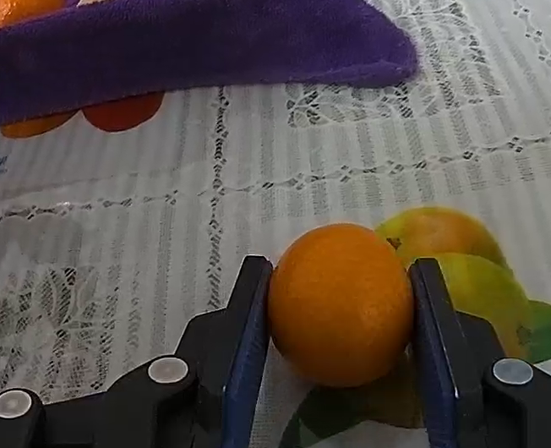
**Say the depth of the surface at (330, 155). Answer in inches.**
6.4

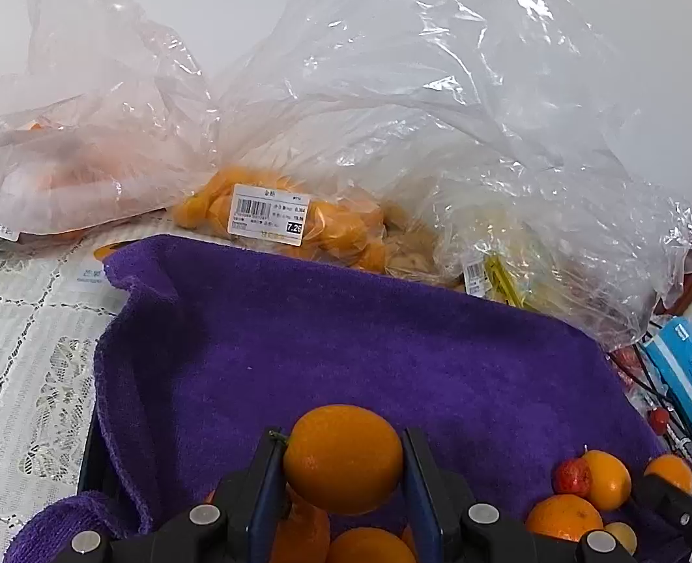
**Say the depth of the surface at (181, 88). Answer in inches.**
6.0

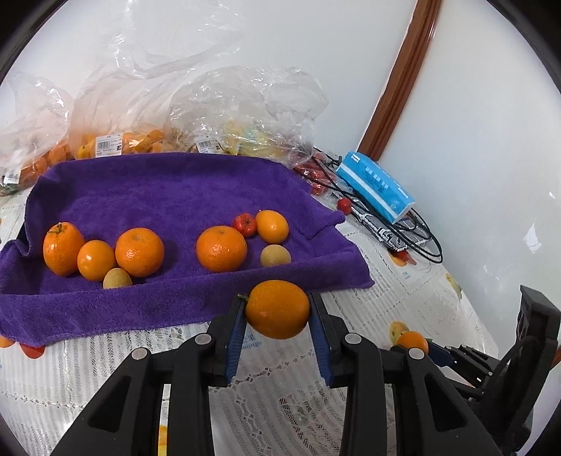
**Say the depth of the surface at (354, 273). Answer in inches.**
8.6

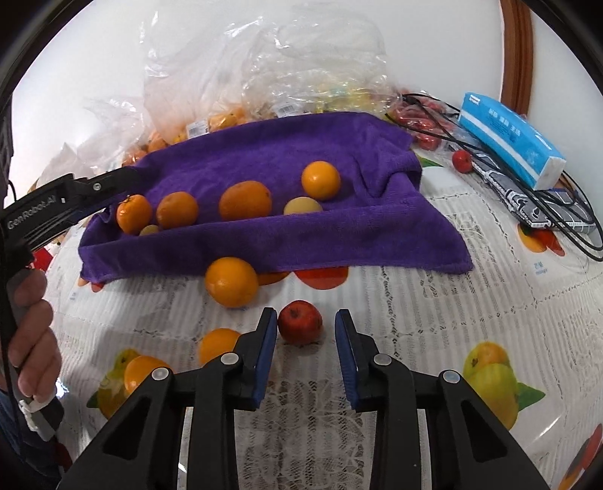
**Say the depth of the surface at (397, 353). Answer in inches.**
4.6

